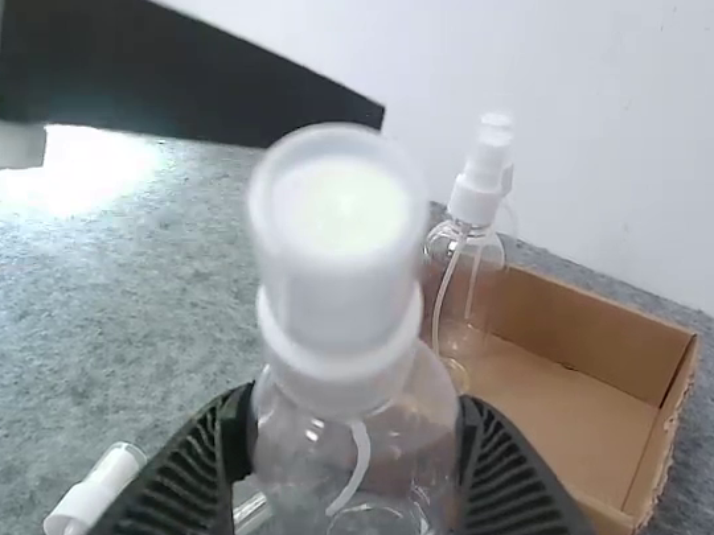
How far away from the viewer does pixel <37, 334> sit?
0.356 m
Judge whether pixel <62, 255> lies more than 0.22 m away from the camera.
Yes
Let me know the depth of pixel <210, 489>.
0.098 m
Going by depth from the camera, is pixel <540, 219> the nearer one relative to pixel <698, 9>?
No
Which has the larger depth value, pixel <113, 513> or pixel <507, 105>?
Pixel <507, 105>
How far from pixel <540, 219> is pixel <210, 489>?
0.496 m
